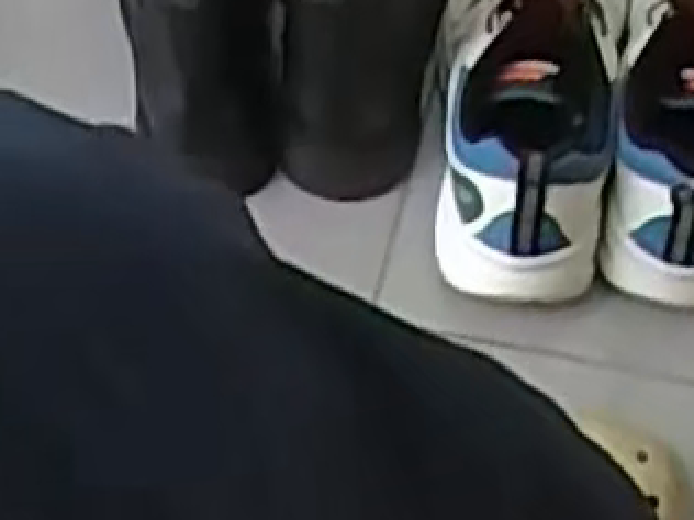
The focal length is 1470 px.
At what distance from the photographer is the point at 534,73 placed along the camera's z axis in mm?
812

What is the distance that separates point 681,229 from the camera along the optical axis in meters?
0.761

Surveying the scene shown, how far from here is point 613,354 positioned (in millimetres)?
814

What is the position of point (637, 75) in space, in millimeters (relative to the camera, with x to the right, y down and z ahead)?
(160, -102, 803)

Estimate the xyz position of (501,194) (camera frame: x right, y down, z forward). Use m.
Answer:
(0.080, -0.034, 0.753)

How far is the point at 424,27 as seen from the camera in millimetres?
878

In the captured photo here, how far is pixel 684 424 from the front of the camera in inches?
31.43

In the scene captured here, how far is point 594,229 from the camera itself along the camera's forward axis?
794 mm

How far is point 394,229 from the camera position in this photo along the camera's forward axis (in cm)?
88.6

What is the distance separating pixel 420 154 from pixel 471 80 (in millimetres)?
71

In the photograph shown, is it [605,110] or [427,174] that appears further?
[427,174]

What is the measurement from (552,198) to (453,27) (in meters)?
0.181

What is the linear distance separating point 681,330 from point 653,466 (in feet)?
0.393

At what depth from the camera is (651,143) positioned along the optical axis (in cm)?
80.9

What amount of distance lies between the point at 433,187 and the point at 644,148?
0.137 m

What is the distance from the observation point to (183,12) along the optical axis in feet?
2.516

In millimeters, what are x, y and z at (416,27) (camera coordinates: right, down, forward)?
(41, -138, 870)

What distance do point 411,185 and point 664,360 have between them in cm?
18.1

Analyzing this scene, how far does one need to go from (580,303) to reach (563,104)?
112 millimetres
